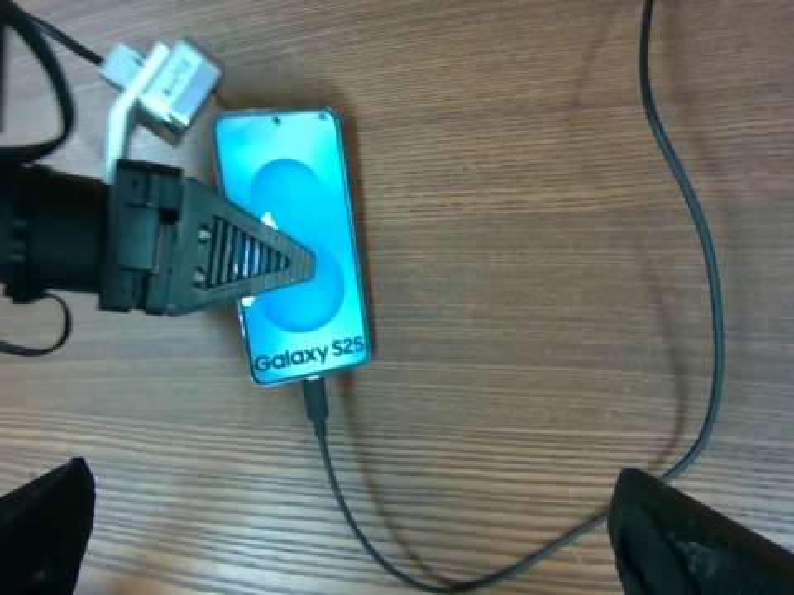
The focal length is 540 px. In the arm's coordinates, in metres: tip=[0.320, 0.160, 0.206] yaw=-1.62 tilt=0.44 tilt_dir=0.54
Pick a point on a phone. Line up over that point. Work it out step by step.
Phone: at (278, 146)
Spot straight below the gripper: (449, 332)
Error right in the image: about -0.092 m
Error up in the image: about 0.103 m
Image right, in the arm's axes = (cos(yaw), sin(yaw)) = (cos(-1.62), sin(-1.62)) = (-0.049, -0.999)
Image up, in the arm's axes = (-sin(yaw), cos(yaw)) = (0.999, -0.049)
Move = error right * image right + error up * image up = -0.092 * (-0.049, -0.999) + 0.103 * (0.999, -0.049) = (0.107, 0.087) m
Goal = tip + move = (0.320, 0.160) + (0.107, 0.087) = (0.427, 0.247) m
Length of the move = sqrt(0.107^2 + 0.087^2) = 0.138 m
Lined up already (within 0.02 m)? 0.138 >= 0.02, so no
